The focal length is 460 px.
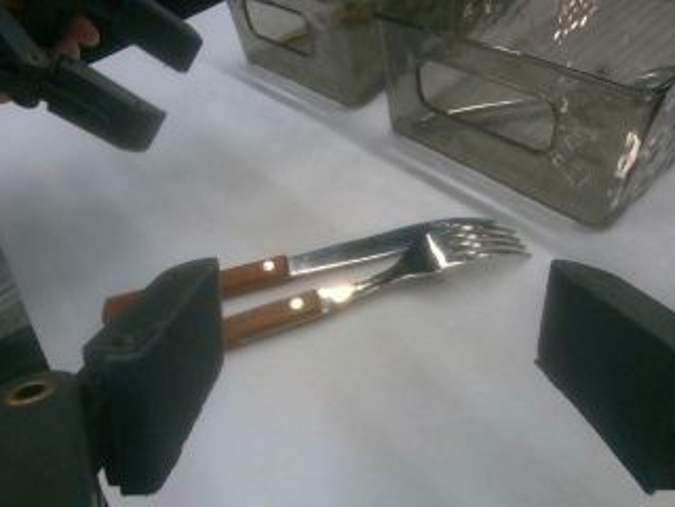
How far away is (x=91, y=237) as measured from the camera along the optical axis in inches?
11.35

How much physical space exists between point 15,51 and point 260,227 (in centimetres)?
13.9

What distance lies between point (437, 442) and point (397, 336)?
0.048 m

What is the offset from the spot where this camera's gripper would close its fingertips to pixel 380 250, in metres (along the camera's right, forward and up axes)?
(0.013, 0.123, 0.008)

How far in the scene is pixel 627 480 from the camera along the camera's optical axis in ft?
0.505

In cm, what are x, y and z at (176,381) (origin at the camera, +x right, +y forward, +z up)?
(-2.7, 7.7, -2.1)

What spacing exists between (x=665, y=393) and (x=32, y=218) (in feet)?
1.176

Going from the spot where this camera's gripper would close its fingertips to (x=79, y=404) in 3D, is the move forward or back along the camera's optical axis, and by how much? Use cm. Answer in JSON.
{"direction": "back", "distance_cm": 5.3}

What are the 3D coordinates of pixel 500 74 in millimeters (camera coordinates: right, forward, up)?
(75, 209, 82)

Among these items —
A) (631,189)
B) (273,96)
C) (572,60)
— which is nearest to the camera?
(631,189)

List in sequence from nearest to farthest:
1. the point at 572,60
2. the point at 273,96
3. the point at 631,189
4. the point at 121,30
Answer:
the point at 631,189
the point at 121,30
the point at 572,60
the point at 273,96

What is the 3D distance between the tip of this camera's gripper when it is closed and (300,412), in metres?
0.101

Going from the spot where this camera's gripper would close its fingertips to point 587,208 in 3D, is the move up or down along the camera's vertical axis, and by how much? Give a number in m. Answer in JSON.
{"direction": "up", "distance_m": 0.028}

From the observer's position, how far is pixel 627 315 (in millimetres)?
75

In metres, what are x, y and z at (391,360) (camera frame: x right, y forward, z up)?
(0.023, 0.198, -0.046)

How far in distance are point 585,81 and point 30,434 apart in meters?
0.204

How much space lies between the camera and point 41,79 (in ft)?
0.553

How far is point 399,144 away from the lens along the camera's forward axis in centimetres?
29.6

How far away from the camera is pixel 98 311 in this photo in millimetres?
247

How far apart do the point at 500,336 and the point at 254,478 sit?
116 mm

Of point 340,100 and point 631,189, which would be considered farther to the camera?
point 340,100

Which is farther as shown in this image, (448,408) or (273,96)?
(273,96)

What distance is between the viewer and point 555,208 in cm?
23.2

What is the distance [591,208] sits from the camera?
0.215m

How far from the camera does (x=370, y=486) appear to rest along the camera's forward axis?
16.7 cm

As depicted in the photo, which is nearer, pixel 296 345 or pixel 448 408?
pixel 448 408

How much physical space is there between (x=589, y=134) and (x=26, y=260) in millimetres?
320
